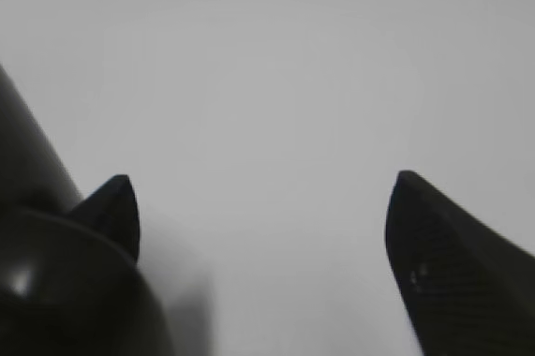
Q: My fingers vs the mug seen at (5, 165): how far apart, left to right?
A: About 4.6 cm to the left, I think.
